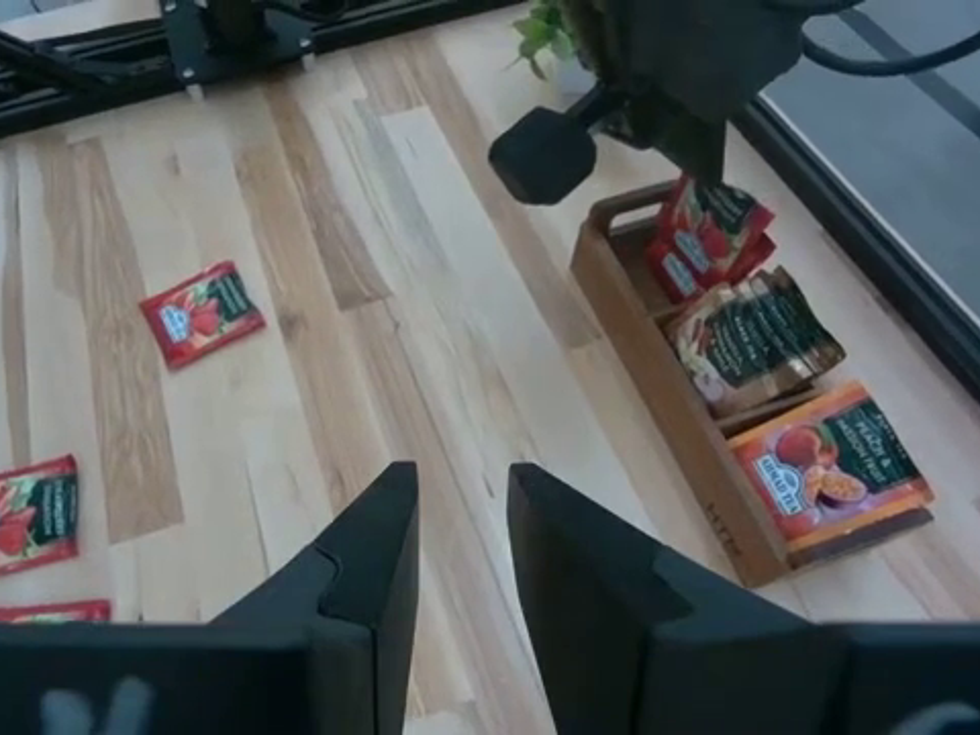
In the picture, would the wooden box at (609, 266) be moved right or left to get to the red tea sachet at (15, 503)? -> left
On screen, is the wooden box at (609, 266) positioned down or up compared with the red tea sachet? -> up
